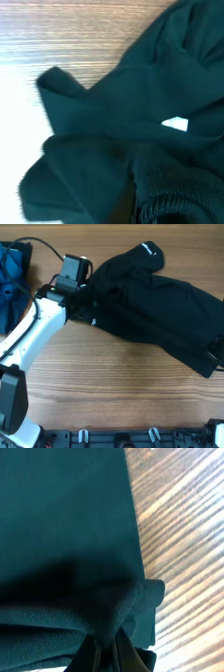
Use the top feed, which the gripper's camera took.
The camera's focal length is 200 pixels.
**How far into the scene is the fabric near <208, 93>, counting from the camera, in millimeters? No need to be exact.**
194mm.

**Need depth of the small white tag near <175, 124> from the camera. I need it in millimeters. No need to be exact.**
211mm.

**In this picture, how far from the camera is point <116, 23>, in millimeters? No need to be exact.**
229mm.

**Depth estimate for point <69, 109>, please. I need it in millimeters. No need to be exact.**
203mm.

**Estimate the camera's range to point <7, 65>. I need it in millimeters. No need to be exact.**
225mm.

